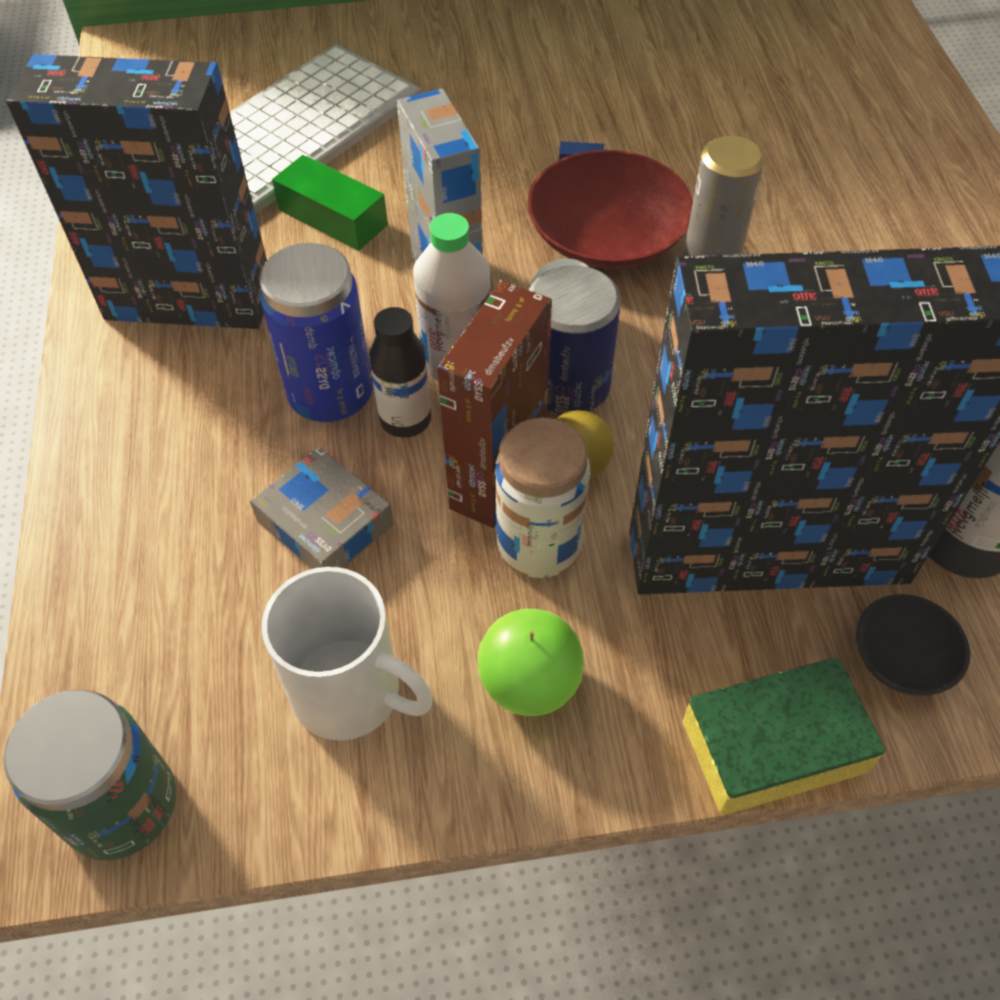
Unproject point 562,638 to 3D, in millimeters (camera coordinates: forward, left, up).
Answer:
(723, -42, -94)

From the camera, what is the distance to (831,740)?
0.706m

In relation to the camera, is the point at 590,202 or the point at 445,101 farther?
the point at 590,202

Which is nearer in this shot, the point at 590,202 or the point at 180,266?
the point at 180,266

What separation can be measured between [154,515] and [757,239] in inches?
24.29

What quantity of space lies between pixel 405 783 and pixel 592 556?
0.228 metres

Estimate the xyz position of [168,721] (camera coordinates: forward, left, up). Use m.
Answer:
(0.759, 0.236, -0.158)

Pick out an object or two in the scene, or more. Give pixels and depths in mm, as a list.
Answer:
- mug [332, 638]: 783 mm
- jar [317, 331]: 814 mm

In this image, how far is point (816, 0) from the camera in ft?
4.150

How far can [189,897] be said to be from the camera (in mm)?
691

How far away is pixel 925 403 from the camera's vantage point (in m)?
0.634

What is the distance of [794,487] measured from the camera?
70.2cm

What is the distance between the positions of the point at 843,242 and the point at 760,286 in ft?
1.625

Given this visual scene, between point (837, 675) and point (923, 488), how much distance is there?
0.139 m

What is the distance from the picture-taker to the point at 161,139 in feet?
2.642

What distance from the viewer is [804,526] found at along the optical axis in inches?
29.21

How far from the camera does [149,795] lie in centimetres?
67.4

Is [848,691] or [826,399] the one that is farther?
[848,691]
